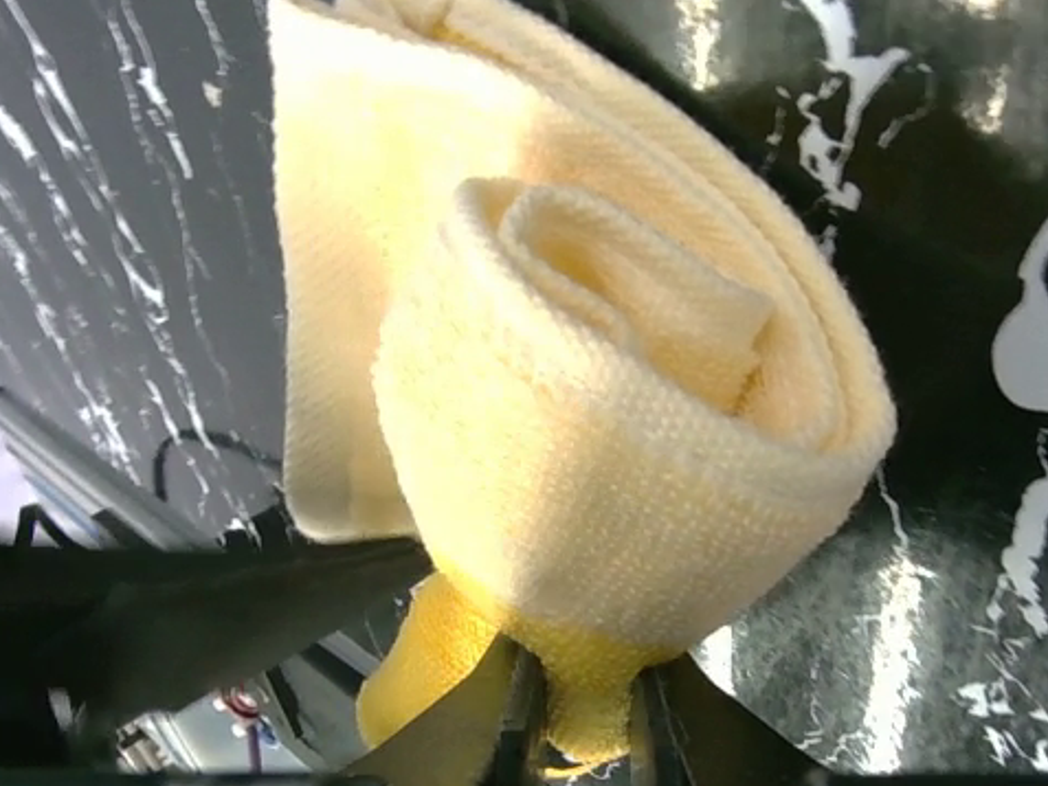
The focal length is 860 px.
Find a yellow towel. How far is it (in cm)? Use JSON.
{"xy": [583, 365], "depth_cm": 9.3}
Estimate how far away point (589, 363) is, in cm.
9.3
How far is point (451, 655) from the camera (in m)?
0.136
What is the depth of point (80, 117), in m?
0.251
